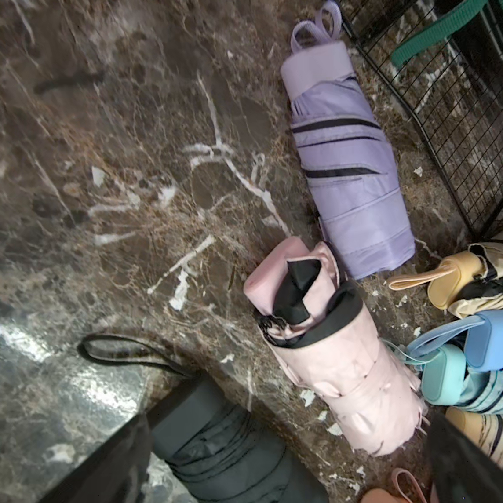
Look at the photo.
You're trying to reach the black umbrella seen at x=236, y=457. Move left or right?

The answer is left.

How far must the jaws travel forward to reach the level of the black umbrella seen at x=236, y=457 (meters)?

Around 0.059 meters to go.

